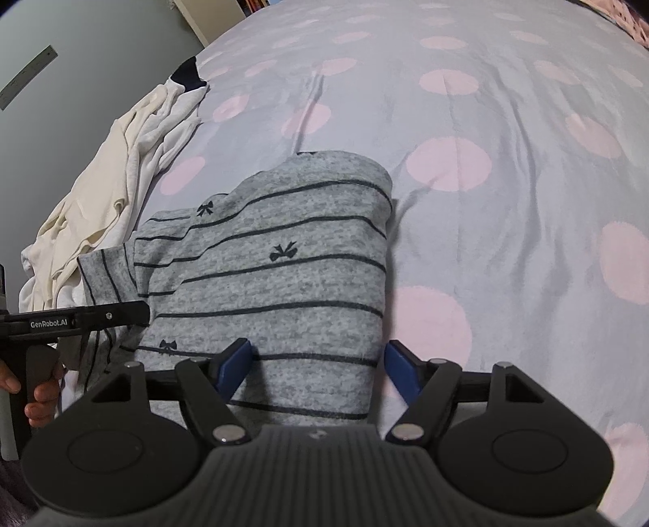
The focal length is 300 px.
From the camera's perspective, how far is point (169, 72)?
1383 mm

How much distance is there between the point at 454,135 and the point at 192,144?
13.51 inches

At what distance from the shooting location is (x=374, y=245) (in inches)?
6.39

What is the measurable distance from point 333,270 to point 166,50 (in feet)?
6.769

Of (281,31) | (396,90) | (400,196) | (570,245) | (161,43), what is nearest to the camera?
(570,245)

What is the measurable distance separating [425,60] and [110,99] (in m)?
1.659

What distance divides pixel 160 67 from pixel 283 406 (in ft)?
6.675

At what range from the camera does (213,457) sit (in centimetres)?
4.6

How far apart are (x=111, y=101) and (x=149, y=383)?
1795mm

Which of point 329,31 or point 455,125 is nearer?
point 455,125

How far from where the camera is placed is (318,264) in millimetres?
160

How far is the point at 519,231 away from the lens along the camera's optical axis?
16.2 centimetres

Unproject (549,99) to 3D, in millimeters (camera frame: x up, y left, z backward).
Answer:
(186, -238, -210)

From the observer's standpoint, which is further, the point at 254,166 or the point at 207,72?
the point at 207,72

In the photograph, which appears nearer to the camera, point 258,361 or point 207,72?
point 258,361

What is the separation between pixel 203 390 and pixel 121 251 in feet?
0.762

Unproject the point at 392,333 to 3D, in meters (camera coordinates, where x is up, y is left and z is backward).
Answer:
(-0.032, -0.037, -0.160)

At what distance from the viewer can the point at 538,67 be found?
23.9 cm

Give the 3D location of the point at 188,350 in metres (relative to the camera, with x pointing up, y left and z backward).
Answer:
(-0.048, 0.087, -0.174)

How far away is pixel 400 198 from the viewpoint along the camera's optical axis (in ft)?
0.665

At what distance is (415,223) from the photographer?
0.615 feet

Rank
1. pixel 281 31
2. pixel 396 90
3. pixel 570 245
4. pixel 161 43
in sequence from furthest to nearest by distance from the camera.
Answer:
pixel 161 43 → pixel 281 31 → pixel 396 90 → pixel 570 245

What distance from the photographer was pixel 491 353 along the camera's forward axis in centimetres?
13.7
